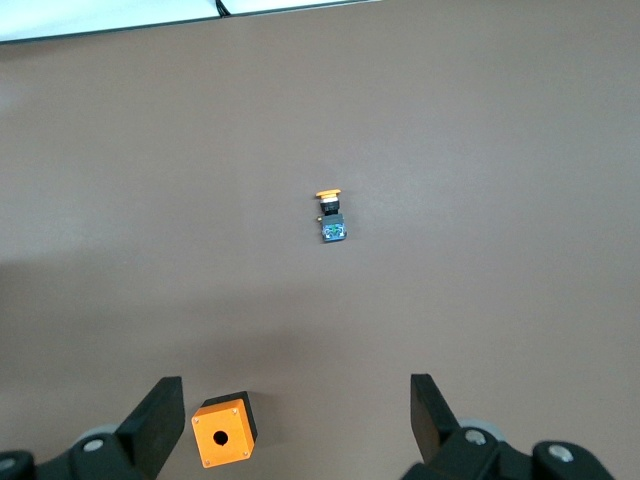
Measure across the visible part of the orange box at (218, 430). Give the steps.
Actual span ≈ 8.7 cm
Edges: (195, 436), (254, 423)
Span in pixels = √((254 − 195)² + (436 − 423)²) = 60 px
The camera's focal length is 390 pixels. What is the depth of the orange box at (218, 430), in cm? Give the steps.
Depth = focal length × actual span ÷ span in pixels = 390 × 8.7 ÷ 60 = 56.5 cm
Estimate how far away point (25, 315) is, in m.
0.628
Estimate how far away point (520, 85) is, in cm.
59.8
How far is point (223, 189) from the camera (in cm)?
61.6
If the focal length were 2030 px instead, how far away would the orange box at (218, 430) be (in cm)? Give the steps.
Depth = focal length × actual span ÷ span in pixels = 2030 × 8.7 ÷ 60 = 294.4 cm
